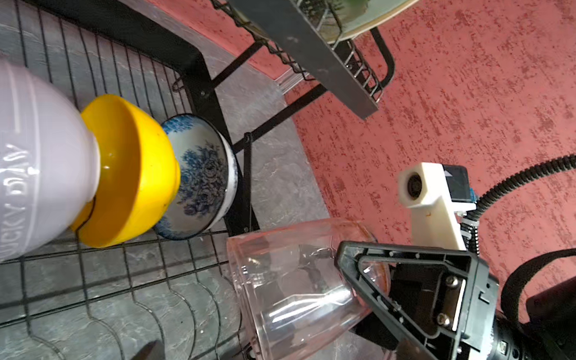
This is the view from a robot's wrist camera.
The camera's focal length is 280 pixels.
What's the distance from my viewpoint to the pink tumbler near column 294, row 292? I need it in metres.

The depth is 0.159m.

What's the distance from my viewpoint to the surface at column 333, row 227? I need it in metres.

The depth is 0.184m.

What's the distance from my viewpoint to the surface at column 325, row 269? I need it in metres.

The depth is 0.169m.

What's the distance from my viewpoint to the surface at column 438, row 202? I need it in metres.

The depth is 0.225m.

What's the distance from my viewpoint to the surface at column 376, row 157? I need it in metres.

The depth is 0.755m.

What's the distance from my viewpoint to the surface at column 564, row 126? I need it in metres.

The depth is 0.580m.

